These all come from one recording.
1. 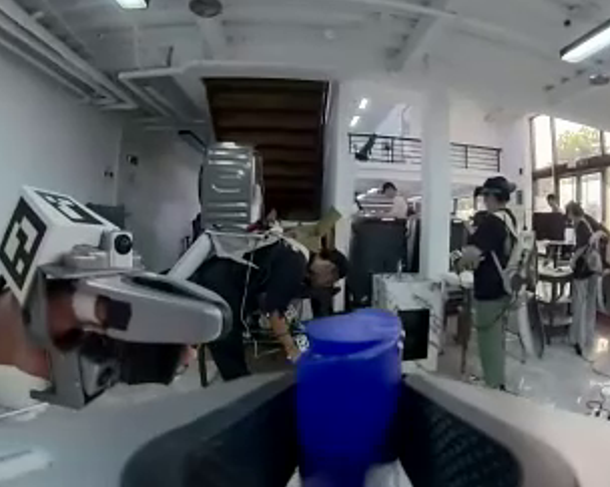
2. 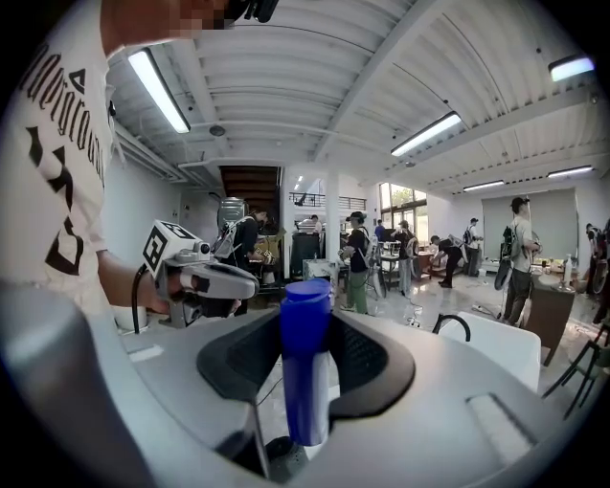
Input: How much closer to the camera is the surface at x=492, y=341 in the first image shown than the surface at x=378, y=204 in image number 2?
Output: 3.03 m
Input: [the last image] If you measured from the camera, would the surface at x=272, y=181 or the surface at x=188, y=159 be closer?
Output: the surface at x=188, y=159
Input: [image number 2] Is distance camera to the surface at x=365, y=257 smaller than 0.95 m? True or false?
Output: false
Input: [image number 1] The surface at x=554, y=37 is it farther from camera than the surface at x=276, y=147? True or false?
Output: false
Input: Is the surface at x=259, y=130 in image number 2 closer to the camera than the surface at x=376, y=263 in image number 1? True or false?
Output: true
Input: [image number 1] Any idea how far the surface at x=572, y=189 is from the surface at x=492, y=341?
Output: approx. 4.22 m
